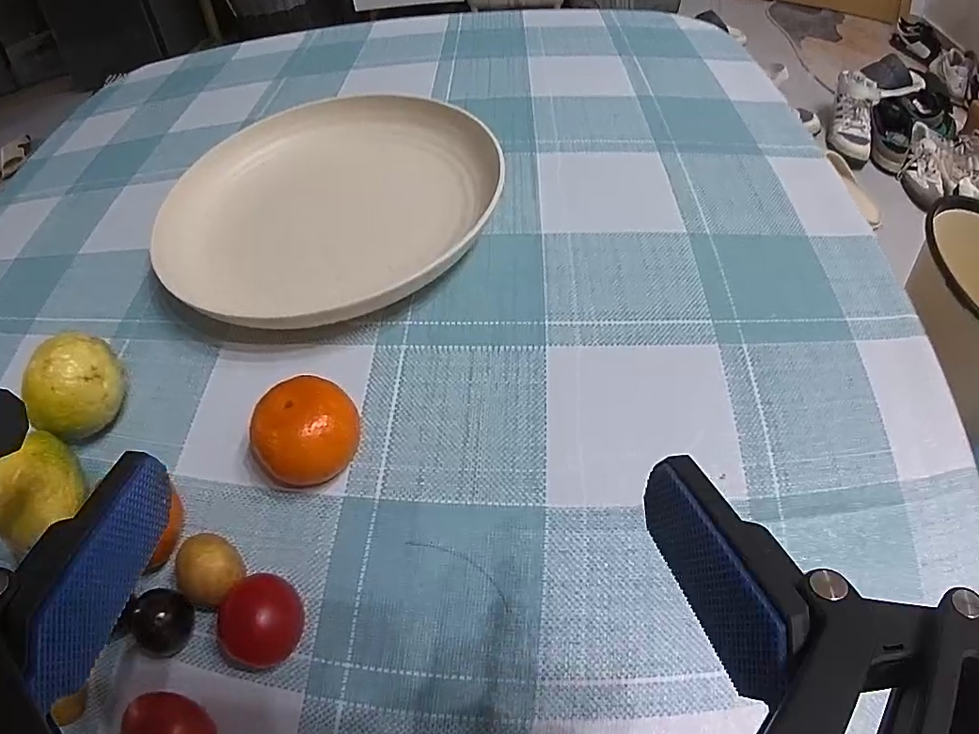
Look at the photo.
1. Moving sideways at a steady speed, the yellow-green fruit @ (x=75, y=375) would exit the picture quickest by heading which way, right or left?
left
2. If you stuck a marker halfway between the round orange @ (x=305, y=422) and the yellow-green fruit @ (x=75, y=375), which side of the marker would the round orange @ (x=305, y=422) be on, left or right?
right
